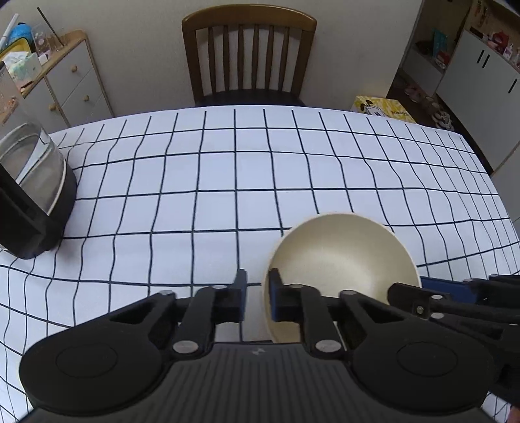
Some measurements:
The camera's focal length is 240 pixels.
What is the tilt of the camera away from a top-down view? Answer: 31°
